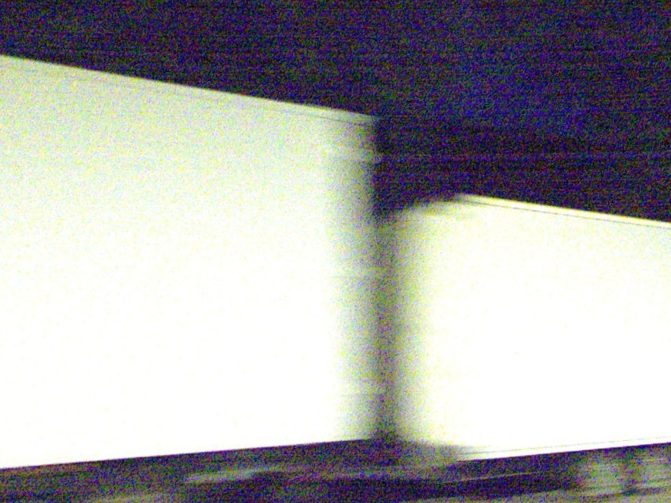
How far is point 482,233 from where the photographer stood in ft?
21.5

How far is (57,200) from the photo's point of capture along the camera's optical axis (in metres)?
4.85

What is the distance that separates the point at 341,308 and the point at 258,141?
1341 millimetres

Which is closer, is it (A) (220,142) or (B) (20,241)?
(B) (20,241)

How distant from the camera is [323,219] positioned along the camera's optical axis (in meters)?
5.74

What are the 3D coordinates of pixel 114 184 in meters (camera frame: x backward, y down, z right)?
(-5.03, -0.41, -1.44)

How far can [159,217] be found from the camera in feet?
16.8

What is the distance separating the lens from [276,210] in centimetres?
558

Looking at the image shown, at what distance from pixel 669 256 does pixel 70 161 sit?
594cm

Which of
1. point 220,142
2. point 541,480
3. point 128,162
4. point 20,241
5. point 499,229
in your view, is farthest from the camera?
point 541,480

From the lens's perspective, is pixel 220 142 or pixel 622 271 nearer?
pixel 220 142

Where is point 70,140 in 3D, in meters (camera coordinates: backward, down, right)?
(-4.92, -0.66, -1.68)

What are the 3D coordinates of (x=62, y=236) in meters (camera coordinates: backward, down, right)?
(-4.83, -0.08, -1.72)

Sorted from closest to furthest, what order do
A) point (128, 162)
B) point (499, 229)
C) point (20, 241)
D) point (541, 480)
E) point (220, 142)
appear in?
1. point (20, 241)
2. point (128, 162)
3. point (220, 142)
4. point (499, 229)
5. point (541, 480)

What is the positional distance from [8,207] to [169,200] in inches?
39.6

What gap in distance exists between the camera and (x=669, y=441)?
7788 millimetres

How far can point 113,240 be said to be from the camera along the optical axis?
4980mm

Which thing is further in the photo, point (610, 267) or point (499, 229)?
point (610, 267)

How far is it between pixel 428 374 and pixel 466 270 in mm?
989

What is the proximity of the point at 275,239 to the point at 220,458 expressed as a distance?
1696 mm

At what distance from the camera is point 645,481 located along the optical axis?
7642mm

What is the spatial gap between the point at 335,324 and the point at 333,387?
0.46 metres

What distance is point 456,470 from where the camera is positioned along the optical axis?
6.60m
